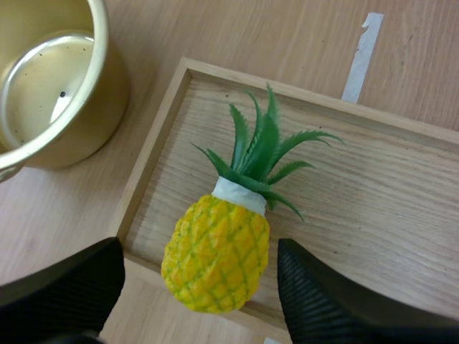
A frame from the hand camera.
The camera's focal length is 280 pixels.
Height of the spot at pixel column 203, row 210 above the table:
0.06 m
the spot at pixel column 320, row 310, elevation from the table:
0.13 m
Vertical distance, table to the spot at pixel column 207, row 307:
0.06 m
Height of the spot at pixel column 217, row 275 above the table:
0.07 m
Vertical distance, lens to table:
0.21 m
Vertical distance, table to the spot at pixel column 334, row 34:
0.00 m
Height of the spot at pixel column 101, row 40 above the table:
0.07 m
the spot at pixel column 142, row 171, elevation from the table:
0.02 m
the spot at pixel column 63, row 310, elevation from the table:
0.14 m
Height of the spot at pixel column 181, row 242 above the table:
0.06 m
